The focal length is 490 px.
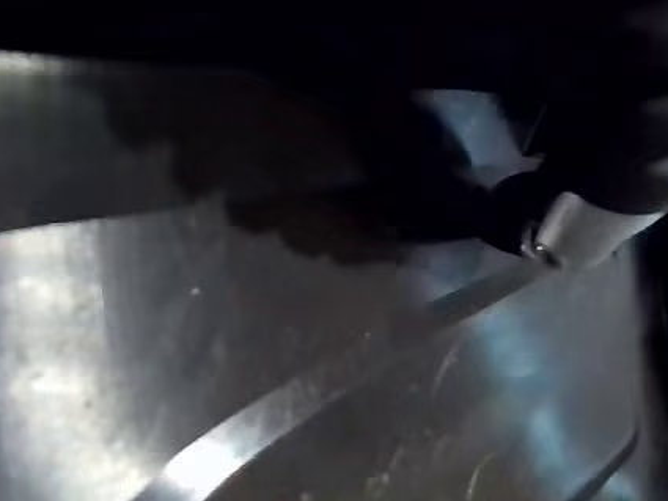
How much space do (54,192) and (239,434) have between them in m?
0.04

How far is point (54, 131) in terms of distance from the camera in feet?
0.23

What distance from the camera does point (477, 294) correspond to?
0.12 meters

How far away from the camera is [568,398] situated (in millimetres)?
146

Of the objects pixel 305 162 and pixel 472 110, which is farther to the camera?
pixel 472 110

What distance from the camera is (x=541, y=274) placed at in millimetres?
137

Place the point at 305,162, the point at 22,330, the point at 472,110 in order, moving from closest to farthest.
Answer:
the point at 22,330 → the point at 305,162 → the point at 472,110

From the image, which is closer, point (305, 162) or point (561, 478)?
point (305, 162)

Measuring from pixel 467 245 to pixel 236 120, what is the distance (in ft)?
0.21

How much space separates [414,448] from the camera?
104 millimetres

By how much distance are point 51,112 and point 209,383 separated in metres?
0.04

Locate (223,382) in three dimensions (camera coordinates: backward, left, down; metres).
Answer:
(-0.080, 0.018, 0.021)

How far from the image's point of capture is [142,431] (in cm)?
7.1

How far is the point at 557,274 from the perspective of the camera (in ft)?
0.47

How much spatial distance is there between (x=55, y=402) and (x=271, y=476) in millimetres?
36

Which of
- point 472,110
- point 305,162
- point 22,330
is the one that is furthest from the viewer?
point 472,110

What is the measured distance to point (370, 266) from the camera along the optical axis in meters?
0.10

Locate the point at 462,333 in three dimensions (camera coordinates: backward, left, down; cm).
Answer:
(-11.7, -3.1, 2.0)

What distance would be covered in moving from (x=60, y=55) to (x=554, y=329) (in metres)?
0.14

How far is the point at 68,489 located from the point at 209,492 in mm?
19

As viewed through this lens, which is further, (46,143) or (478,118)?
(478,118)

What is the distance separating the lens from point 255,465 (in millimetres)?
81

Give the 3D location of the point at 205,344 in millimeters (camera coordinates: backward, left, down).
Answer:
(-78, 20, 15)
